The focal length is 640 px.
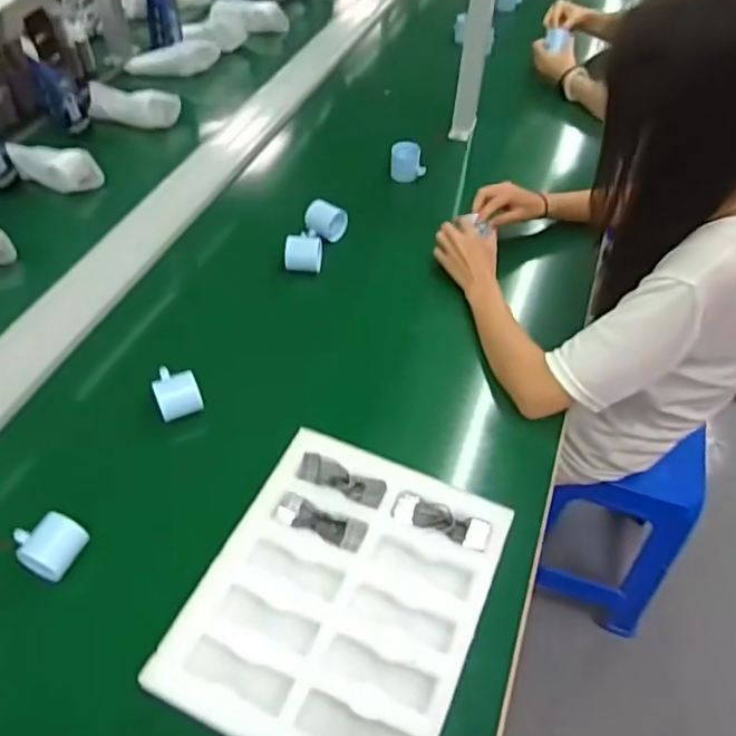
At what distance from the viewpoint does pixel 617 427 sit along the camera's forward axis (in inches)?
40.41

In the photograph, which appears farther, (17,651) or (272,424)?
(272,424)

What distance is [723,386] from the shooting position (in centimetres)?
94.5

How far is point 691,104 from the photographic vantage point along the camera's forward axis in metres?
0.72

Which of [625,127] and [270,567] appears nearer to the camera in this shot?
[270,567]

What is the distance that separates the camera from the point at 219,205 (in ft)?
3.71

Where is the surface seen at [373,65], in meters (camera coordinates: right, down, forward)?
(0.013, -0.816, 1.732)

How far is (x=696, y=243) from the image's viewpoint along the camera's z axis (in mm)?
782

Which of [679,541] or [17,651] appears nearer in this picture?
[17,651]

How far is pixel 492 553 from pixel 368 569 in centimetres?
14.0

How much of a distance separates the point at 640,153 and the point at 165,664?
2.572 feet

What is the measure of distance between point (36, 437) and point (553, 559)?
1183mm

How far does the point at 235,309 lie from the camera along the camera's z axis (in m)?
1.02

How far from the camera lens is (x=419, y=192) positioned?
128.3 centimetres

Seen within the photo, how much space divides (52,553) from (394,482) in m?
0.39

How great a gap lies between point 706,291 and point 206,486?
2.441 feet

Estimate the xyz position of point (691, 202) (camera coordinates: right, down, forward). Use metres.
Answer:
(0.392, -0.200, 0.782)

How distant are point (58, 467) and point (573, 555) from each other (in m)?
1.18

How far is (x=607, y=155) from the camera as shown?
826 millimetres

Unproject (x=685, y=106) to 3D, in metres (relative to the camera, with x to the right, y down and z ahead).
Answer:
(0.357, -0.294, 0.729)

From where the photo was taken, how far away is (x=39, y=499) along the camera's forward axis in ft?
2.83

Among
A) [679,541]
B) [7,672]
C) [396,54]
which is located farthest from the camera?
[396,54]

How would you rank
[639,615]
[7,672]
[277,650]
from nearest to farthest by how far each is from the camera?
[277,650] < [7,672] < [639,615]
